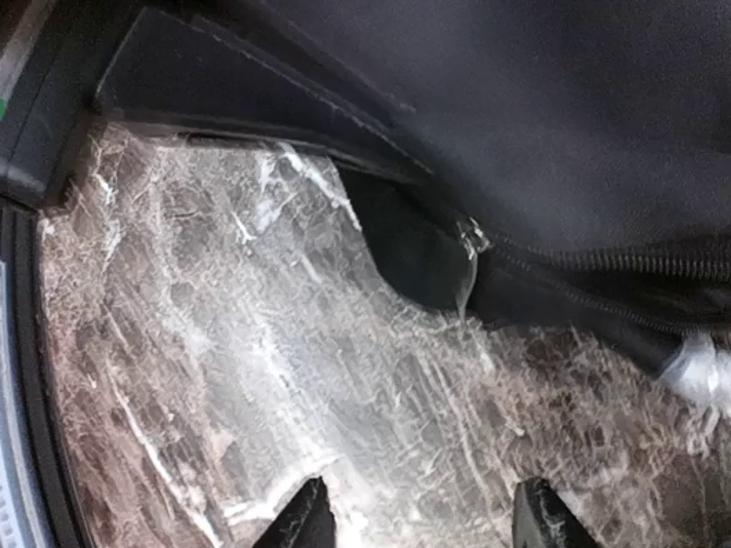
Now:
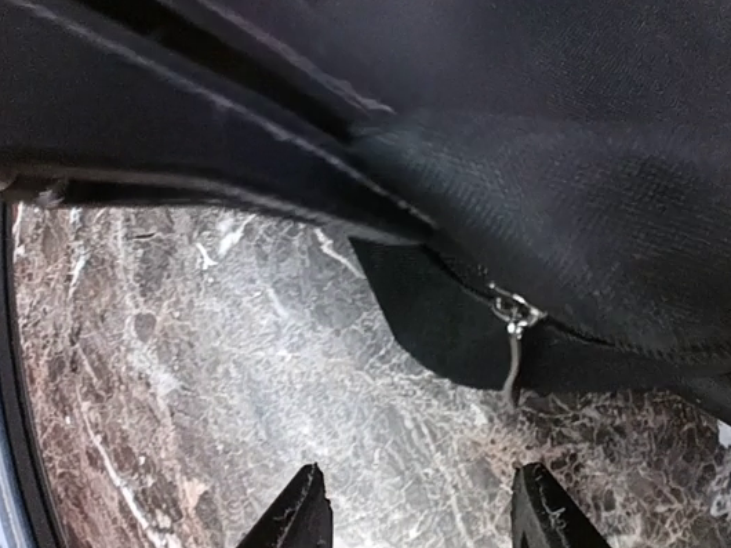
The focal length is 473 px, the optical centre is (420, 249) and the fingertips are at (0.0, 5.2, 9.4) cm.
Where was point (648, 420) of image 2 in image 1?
[631, 367]
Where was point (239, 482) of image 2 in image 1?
[268, 431]
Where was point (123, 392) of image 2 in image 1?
[156, 355]
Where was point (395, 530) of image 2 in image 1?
[412, 468]
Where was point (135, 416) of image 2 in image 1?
[167, 376]
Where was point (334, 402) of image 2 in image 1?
[361, 354]
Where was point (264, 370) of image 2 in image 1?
[297, 328]
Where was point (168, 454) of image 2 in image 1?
[199, 410]
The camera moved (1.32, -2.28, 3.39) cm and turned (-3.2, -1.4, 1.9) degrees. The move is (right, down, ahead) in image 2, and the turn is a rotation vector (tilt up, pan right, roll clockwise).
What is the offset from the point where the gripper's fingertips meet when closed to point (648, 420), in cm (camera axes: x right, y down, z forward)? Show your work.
In image 1: (631, 367)
Lens distortion: too large to triangulate
Depth ≈ 14.0 cm
Right of the camera ≈ 7.7 cm
Down from the camera ≈ 5.8 cm
Offset = (right, down, depth) − fingertips = (7.7, 5.8, 14.0) − (0.0, 5.2, 9.4) = (7.7, 0.6, 4.6) cm
Between the fingers? no
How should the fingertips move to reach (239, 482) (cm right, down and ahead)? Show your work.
In image 1: (268, 431)
Lens distortion: too large to triangulate
Depth ≈ 17.2 cm
Right of the camera ≈ -7.6 cm
Down from the camera ≈ 9.8 cm
Offset = (right, down, depth) − fingertips = (-7.6, 9.8, 17.2) − (0.0, 5.2, 9.4) = (-7.6, 4.6, 7.8) cm
Between the fingers? no
